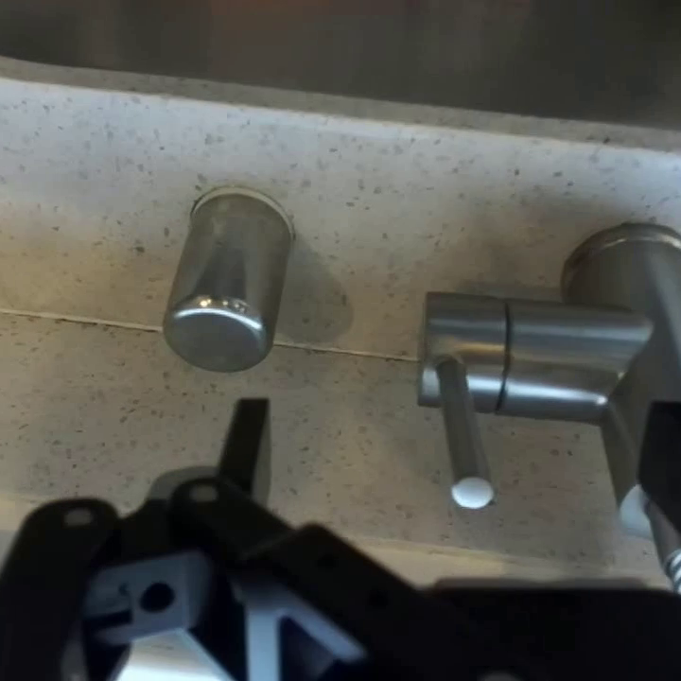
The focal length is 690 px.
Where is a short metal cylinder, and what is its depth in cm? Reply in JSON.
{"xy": [229, 284], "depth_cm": 25.6}
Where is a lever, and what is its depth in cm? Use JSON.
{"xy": [463, 435], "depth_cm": 19.3}
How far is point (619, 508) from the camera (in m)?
0.223
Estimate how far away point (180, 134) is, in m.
0.275
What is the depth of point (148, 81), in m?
0.269
